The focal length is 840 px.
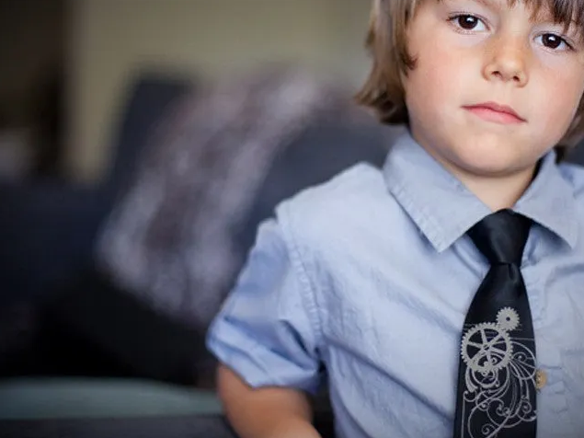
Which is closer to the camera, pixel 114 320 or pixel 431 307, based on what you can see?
pixel 431 307

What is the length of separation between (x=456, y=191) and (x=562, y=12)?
0.17 meters

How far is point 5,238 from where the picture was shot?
187 cm

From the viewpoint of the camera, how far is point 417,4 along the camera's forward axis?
2.32 feet

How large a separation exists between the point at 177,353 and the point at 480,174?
73 centimetres

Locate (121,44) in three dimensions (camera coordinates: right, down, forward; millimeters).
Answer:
(-616, -633, 3065)

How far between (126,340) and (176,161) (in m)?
0.38

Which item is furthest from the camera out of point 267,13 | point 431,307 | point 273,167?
point 267,13

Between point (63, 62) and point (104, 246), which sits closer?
point (104, 246)

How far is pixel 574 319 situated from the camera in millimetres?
706

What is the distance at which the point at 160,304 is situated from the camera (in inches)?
58.9

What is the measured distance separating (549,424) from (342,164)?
61 cm

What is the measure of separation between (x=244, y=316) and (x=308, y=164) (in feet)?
1.88

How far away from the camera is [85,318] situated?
58.5 inches

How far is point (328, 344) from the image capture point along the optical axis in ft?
2.42

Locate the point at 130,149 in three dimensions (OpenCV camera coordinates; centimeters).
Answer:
(-35, -15, 186)

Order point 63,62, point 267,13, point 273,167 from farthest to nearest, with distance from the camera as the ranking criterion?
point 63,62
point 267,13
point 273,167

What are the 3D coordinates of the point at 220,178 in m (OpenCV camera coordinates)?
(-0.13, -0.07, 1.48)

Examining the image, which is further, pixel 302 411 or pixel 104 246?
pixel 104 246

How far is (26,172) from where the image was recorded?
11.0ft

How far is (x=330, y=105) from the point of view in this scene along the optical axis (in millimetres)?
1456

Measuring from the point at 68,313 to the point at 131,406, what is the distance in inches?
17.5

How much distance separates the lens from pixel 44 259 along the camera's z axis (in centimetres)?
188
